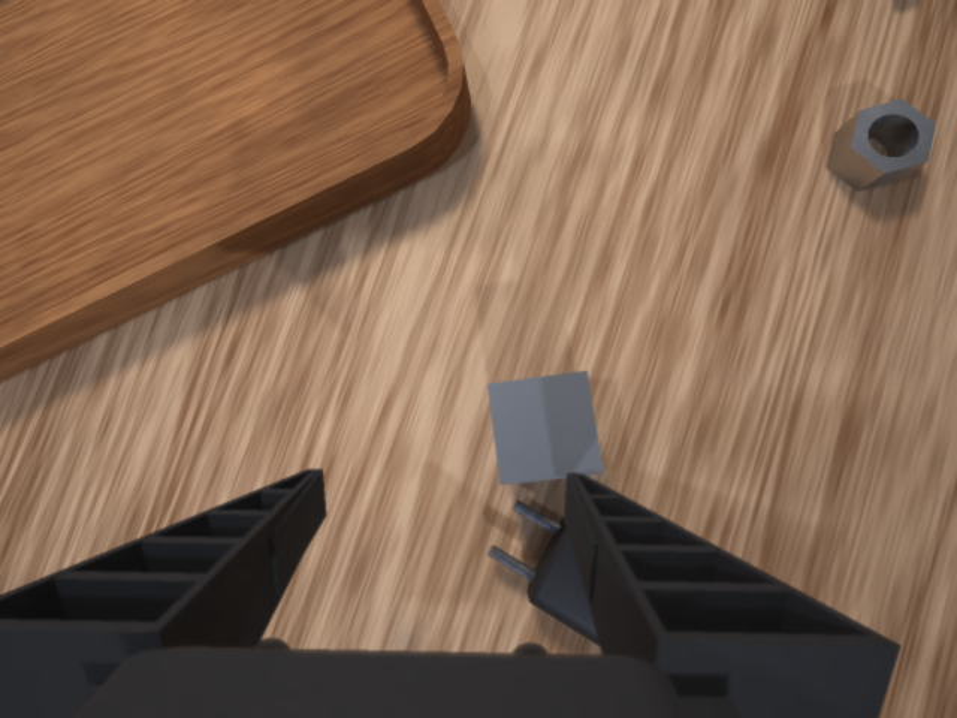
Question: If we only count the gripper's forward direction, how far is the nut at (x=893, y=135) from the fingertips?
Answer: I'd say 69 millimeters.

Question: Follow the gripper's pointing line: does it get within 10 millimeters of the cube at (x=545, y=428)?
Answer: No.

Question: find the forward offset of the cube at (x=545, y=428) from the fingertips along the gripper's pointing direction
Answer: About 18 millimeters along the axis.

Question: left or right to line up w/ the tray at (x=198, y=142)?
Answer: Left, as far as I can tell.

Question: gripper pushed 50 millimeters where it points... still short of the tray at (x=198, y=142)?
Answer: Yes.

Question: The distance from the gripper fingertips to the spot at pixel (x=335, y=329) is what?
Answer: About 96 millimeters.

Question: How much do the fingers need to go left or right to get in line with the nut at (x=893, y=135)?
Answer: Best guess: 167 millimeters to the right.

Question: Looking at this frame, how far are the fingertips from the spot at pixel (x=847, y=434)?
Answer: 150 millimeters from the fingertips.

